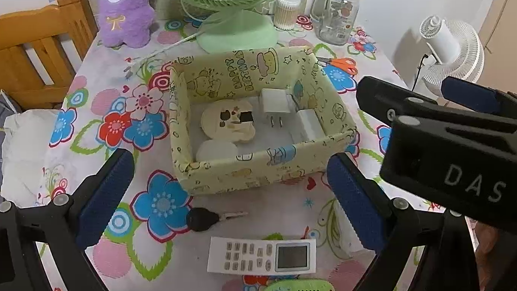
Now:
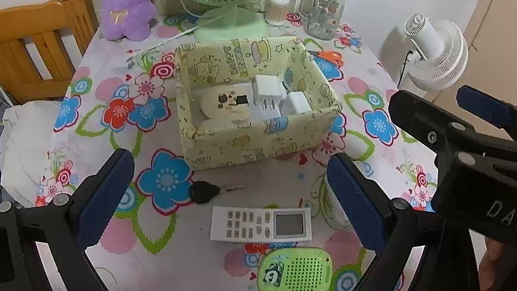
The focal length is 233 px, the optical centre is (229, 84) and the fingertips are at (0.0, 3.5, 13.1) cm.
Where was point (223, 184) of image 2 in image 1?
[223, 211]
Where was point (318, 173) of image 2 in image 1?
[327, 198]
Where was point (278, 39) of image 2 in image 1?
[287, 50]
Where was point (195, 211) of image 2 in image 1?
[192, 239]
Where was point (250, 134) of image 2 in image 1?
[251, 166]
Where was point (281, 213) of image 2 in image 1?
[284, 245]
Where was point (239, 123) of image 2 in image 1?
[240, 153]
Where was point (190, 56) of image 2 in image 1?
[188, 70]
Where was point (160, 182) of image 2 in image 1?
[156, 207]
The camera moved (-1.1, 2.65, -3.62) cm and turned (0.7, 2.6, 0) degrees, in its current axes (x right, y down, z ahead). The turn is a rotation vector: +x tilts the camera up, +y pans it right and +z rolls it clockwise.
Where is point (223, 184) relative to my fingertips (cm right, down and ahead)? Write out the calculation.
In image 1: (223, 211)
Lens distortion: too large to triangulate
Depth by eye ≈ 29.4 cm
Right of the camera ≈ -0.7 cm
Down from the camera ≈ 13.5 cm
From the fingertips = (right, down, depth) - fingertips = (-0.7, 13.5, 29.4) - (0.0, 3.5, 13.1) = (-0.7, 10.0, 16.3) cm
Between the fingers? no
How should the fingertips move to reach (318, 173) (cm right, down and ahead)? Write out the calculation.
In image 1: (327, 198)
Lens distortion: too large to triangulate
Depth by eye ≈ 30.6 cm
Right of the camera ≈ 13.1 cm
Down from the camera ≈ 13.0 cm
From the fingertips = (right, down, depth) - fingertips = (13.1, 13.0, 30.6) - (0.0, 3.5, 13.1) = (13.1, 9.5, 17.5) cm
Between the fingers? no
